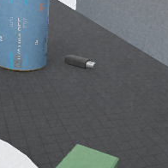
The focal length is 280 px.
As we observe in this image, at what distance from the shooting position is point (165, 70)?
449 millimetres

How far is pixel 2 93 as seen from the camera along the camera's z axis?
0.32m

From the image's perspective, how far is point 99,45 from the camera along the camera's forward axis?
0.54m

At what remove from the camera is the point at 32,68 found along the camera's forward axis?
379 millimetres

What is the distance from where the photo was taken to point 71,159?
6.93 inches

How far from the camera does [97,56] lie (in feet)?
1.56

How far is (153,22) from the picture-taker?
2.407ft
